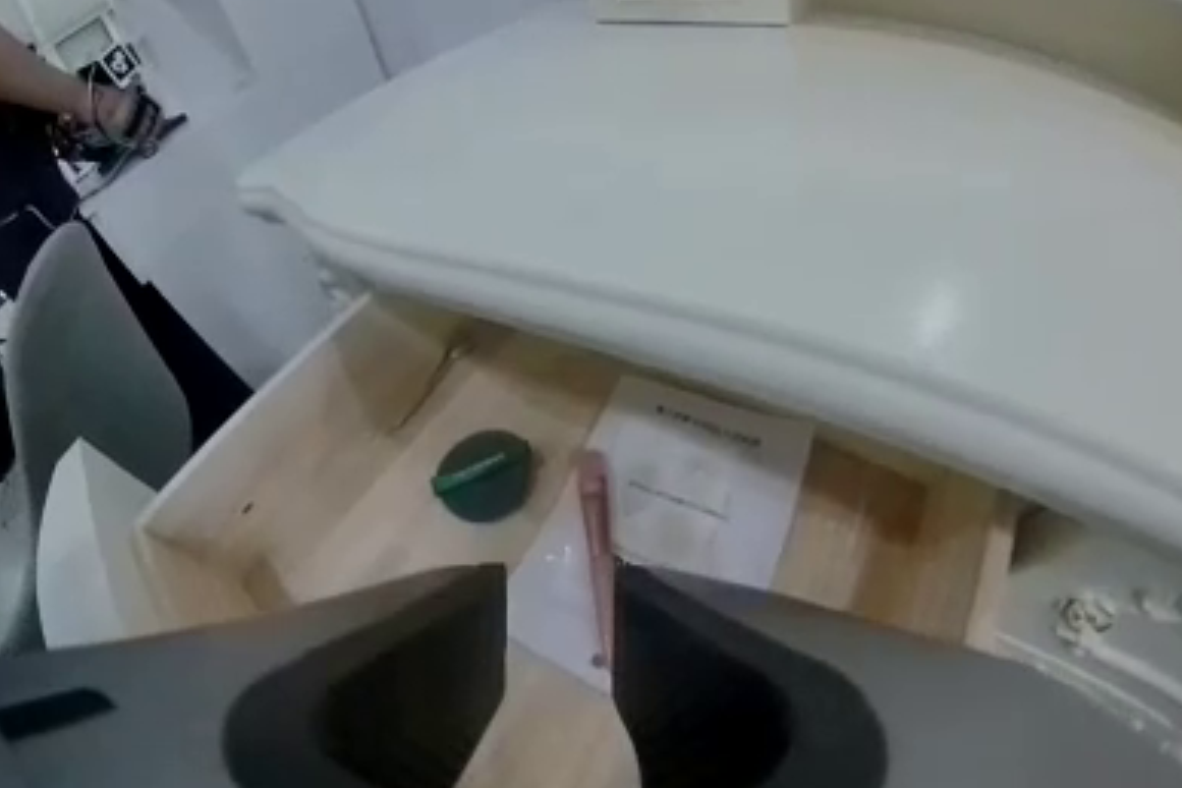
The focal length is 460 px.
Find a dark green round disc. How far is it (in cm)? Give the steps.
Location: (484, 474)
Endpoints: (464, 516), (505, 434)
Size in the image = √((505 − 464)² + (516 − 434)²) = 92 px
Real size ≈ 4.9 cm
Distance from the camera = focal length × real size / size in the image = 460 × 4.9 / 92 = 24.5 cm
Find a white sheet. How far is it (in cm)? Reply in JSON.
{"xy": [694, 468], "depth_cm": 22.5}
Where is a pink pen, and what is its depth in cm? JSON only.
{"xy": [600, 563], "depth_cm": 20.3}
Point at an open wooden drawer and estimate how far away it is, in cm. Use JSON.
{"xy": [310, 456], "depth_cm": 24.9}
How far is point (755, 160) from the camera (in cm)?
16.1
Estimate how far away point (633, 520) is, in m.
0.215
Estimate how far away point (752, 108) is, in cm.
19.4
